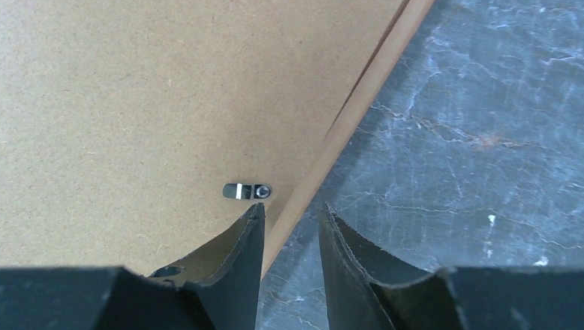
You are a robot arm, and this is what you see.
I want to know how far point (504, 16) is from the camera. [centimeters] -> Approximately 23.6 cm.
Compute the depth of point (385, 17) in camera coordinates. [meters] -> Approximately 0.162 m.
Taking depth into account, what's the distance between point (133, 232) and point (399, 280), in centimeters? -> Approximately 13.2 cm.
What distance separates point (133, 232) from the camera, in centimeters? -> Approximately 15.5 cm.
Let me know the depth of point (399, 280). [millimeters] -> Approximately 67 mm.
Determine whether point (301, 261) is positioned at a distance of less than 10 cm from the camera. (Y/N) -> N.
